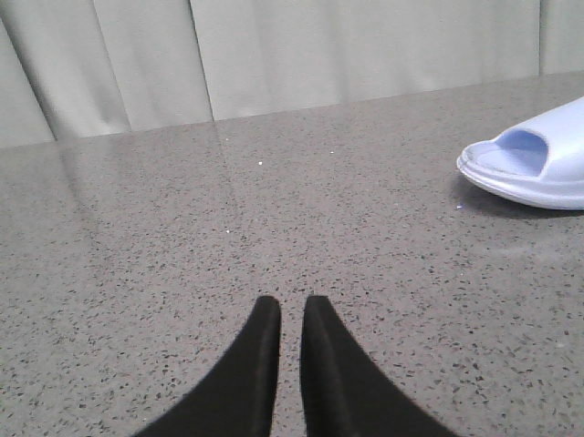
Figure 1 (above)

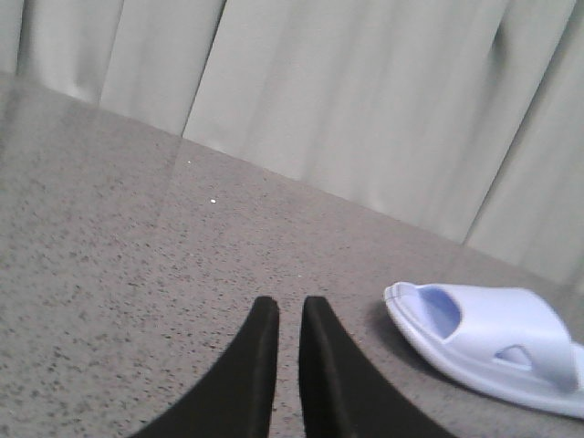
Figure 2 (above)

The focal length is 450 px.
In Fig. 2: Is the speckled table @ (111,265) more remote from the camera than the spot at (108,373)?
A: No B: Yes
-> B
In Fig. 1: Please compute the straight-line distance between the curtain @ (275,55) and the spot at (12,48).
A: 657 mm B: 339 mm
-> B
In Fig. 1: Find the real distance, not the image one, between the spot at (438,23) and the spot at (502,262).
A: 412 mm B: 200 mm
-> A
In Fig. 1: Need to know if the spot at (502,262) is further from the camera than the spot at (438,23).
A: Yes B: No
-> B
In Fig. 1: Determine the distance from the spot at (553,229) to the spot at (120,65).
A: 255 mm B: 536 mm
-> B
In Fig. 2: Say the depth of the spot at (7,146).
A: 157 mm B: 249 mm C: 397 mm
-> C
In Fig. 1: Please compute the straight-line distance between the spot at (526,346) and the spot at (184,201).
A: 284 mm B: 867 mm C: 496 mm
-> A
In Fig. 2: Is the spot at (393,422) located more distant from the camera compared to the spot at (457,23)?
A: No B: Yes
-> A
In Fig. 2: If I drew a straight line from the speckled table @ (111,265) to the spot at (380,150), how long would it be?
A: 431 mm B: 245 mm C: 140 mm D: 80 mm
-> A
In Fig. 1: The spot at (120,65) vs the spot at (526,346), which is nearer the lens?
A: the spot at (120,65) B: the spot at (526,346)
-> B
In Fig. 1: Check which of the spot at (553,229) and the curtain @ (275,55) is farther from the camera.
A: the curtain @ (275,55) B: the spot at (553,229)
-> A
